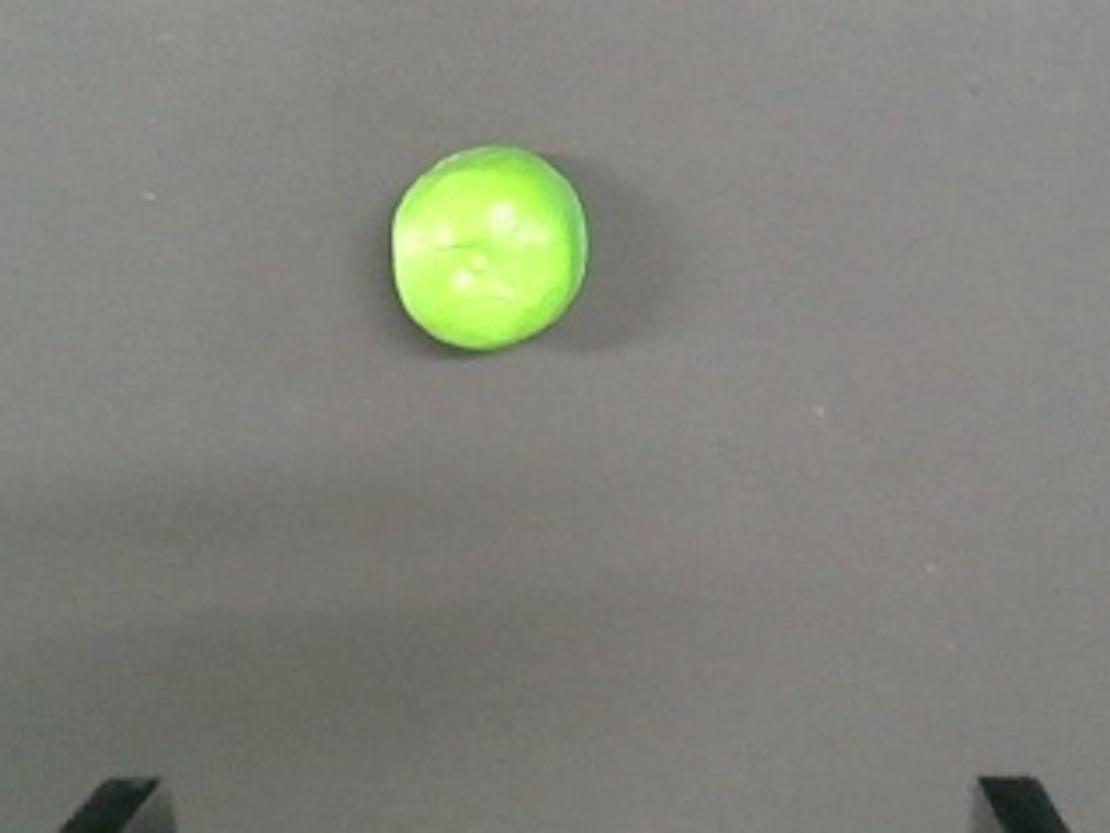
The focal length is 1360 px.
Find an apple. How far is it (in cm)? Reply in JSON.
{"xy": [488, 246], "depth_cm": 49.6}
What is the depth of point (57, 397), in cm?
57.4
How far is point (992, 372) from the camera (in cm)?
57.4
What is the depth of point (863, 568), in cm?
59.1
